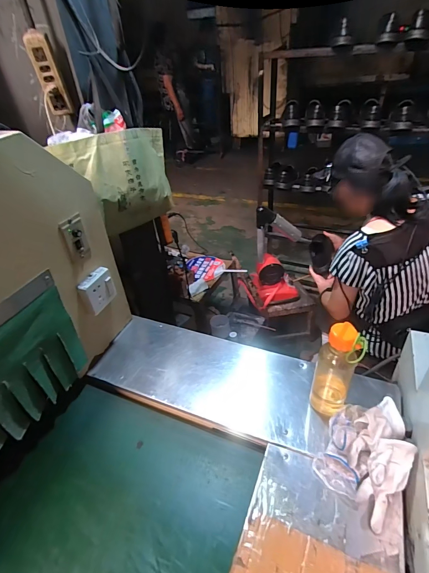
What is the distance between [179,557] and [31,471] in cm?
35.7

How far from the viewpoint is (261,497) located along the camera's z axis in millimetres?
574

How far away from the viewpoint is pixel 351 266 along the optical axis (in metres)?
1.074

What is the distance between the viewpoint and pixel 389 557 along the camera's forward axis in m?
0.499

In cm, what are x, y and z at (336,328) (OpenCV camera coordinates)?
(22.1, 7.6, 58.6)

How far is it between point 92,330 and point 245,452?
0.465 metres

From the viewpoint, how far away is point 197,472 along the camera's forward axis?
65.1cm

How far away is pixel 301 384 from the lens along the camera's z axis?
75.3 centimetres

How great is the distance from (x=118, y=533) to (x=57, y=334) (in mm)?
397

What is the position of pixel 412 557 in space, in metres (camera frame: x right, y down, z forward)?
(0.306, 0.418, 0.502)

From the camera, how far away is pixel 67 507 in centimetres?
61.9

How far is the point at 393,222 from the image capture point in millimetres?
1029

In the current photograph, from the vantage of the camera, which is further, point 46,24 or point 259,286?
point 259,286

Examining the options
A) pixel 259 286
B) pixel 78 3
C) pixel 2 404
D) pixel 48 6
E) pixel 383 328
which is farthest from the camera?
pixel 259 286

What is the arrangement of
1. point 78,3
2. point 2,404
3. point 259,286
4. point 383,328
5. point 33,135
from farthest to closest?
point 259,286 > point 383,328 > point 33,135 > point 78,3 > point 2,404

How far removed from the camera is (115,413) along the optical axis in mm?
766

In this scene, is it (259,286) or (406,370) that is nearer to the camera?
(406,370)

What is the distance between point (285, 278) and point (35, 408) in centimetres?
131.3

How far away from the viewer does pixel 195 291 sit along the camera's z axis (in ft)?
4.794

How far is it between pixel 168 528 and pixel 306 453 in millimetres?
285

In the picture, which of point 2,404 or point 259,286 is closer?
point 2,404

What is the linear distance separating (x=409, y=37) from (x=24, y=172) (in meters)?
1.517

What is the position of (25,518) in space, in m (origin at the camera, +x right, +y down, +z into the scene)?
(-0.356, 0.436, 0.612)
